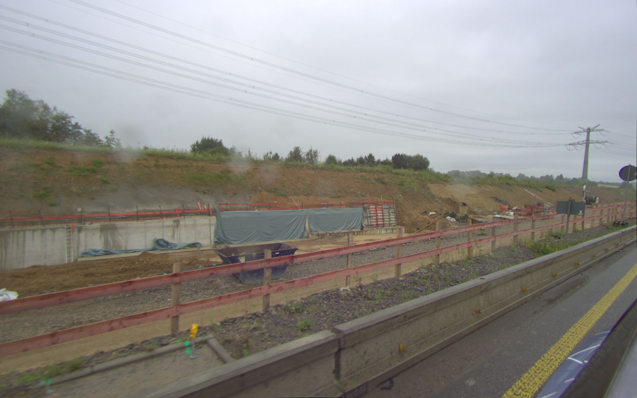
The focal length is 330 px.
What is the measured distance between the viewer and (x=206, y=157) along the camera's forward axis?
1535 inches

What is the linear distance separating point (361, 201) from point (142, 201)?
24.7m

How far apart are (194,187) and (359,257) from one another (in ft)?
63.4

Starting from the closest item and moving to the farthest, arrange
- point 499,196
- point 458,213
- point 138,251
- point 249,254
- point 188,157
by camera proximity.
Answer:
point 249,254, point 138,251, point 188,157, point 458,213, point 499,196

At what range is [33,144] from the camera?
97.3 feet

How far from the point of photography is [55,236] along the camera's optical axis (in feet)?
74.2

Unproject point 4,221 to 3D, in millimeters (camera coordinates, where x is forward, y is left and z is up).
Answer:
(22388, 21057, -1717)

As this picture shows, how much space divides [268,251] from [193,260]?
746cm

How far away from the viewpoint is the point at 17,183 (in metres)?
25.4

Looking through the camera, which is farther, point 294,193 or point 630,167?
point 294,193

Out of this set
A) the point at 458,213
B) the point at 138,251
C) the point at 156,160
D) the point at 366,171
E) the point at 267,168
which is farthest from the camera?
the point at 366,171

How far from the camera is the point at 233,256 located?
15226 millimetres

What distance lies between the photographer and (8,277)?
16492 mm

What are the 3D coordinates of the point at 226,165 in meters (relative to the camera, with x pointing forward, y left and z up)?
(38.43, 10.22, 3.31)

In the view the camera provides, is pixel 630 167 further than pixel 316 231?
No

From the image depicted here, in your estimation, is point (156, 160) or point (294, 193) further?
point (294, 193)

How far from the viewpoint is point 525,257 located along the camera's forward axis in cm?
763

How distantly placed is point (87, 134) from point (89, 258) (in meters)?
29.1

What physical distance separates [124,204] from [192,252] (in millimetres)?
8116

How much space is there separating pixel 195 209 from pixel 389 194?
3012cm

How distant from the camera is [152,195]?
29922 millimetres

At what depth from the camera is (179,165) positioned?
35.1 metres

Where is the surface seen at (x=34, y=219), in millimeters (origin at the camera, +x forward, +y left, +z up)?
(22474, 19097, -1564)
